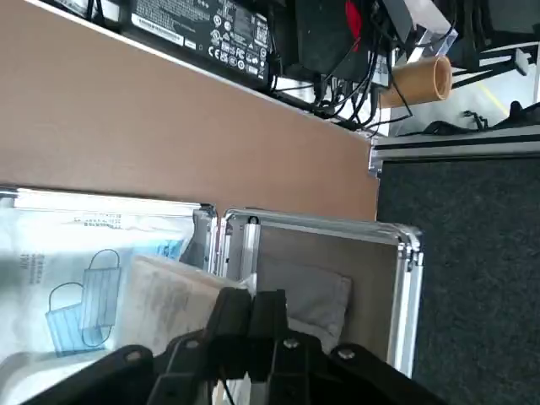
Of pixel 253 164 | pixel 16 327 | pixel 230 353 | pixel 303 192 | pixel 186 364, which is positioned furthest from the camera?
pixel 303 192

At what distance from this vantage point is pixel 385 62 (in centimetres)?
58.9

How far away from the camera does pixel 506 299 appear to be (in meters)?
0.556

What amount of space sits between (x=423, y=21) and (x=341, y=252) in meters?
0.888

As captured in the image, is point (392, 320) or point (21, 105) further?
point (21, 105)

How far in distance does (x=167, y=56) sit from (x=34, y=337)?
1.003ft

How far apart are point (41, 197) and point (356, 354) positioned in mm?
209

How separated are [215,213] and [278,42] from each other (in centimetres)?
29.3

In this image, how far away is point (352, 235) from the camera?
23.4 cm

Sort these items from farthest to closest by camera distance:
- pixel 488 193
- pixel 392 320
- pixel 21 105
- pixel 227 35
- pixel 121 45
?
pixel 488 193
pixel 227 35
pixel 121 45
pixel 21 105
pixel 392 320

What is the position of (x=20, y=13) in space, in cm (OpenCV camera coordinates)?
(-21.9, -16.7, 28.2)

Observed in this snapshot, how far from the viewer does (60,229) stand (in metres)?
0.224

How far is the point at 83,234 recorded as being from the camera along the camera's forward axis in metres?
0.234

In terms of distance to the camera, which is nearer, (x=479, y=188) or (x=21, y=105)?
(x=21, y=105)

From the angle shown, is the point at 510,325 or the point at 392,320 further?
the point at 510,325

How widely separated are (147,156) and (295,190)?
0.805ft

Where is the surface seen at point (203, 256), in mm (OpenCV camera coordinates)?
(-61, 44, 290)

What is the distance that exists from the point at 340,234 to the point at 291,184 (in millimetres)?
288

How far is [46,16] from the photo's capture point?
11.59 inches

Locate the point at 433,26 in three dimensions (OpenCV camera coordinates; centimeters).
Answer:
(44.2, -49.4, 88.9)

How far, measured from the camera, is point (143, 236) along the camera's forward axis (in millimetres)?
261

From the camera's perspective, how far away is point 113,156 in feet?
1.109

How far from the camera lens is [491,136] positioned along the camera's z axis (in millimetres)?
514
